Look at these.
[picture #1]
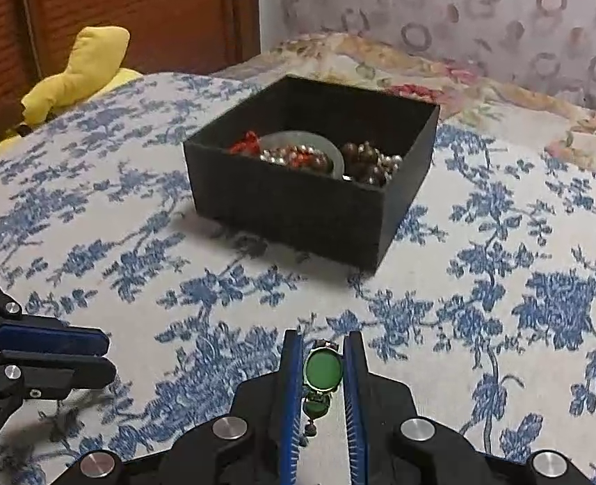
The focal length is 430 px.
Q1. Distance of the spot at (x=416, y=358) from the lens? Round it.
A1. around 20 cm

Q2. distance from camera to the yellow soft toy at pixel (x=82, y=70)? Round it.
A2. around 63 cm

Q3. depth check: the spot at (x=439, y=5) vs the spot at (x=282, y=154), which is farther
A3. the spot at (x=439, y=5)

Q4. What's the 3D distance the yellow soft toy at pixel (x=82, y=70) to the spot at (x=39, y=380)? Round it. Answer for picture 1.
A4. around 66 cm

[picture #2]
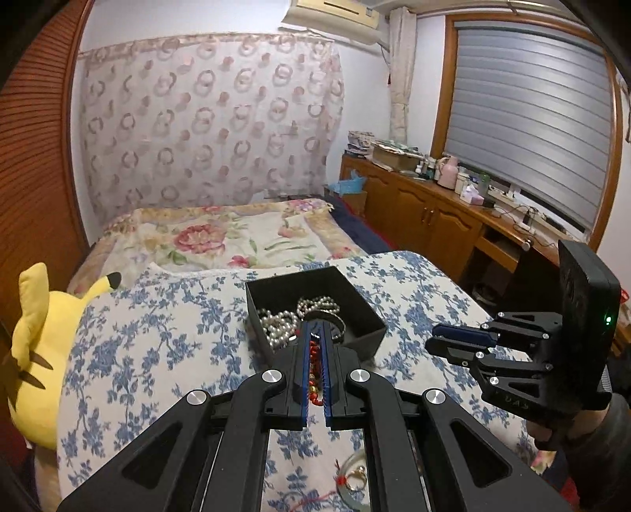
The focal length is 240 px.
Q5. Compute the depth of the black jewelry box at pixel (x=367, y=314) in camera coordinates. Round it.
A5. around 28 cm

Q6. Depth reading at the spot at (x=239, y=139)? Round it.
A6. around 173 cm

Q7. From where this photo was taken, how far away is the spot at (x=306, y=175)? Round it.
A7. around 213 cm

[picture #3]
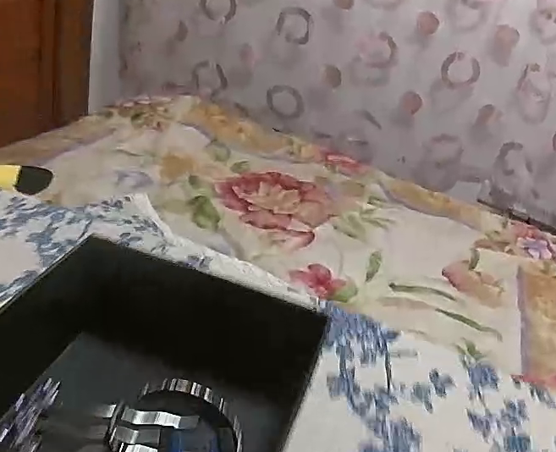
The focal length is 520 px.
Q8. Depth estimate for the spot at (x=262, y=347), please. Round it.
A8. around 25 cm

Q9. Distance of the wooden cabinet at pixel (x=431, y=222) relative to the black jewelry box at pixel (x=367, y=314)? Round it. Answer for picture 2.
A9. around 138 cm

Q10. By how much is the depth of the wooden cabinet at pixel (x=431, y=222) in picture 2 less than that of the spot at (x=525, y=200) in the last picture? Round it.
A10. 50 cm

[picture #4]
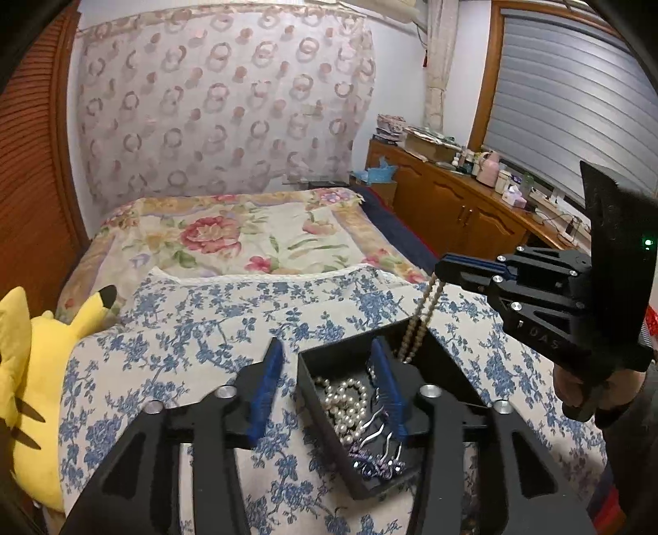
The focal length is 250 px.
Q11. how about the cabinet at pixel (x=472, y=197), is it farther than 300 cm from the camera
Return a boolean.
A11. false

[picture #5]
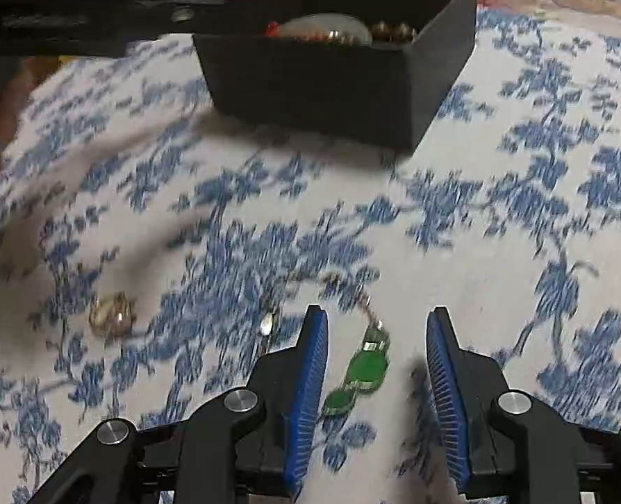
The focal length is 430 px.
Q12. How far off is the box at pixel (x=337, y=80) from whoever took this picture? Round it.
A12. around 18 cm

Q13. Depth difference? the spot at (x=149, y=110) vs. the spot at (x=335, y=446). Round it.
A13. around 15 cm

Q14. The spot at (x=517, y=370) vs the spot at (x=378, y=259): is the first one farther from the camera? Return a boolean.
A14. false

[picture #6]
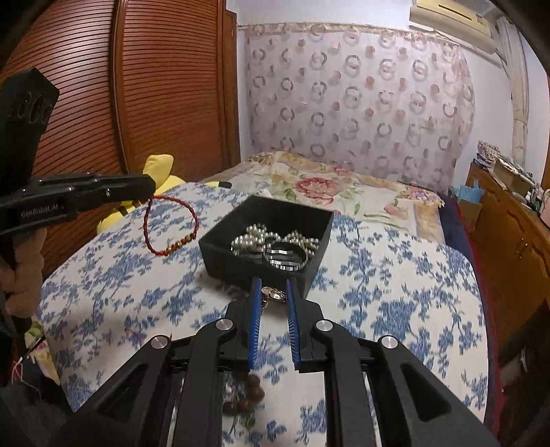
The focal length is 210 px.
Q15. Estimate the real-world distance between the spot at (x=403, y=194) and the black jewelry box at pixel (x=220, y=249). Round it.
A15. around 121 cm

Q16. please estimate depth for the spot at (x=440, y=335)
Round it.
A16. around 17 cm

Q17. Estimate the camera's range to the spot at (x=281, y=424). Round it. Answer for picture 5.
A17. around 8 cm

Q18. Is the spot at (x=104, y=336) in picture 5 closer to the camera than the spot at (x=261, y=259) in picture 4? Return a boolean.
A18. true

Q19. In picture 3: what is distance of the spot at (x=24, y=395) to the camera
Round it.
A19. around 22 cm

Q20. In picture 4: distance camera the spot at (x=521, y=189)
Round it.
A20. around 118 cm

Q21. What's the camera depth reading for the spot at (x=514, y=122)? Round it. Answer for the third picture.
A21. around 184 cm

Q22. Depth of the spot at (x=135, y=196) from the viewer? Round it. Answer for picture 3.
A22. around 91 cm

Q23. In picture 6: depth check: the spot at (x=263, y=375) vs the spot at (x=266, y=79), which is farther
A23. the spot at (x=266, y=79)

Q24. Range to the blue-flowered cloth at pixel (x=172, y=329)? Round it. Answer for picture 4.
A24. around 25 cm

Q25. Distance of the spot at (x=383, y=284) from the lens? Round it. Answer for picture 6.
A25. around 24 cm

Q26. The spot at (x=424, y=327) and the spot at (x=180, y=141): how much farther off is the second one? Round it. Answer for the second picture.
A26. around 118 cm

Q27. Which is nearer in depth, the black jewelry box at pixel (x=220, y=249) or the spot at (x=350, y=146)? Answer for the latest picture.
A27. the black jewelry box at pixel (x=220, y=249)

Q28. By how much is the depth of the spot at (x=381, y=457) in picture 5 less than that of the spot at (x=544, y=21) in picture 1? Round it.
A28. 142 cm

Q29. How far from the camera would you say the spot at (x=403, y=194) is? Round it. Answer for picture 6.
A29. around 108 cm

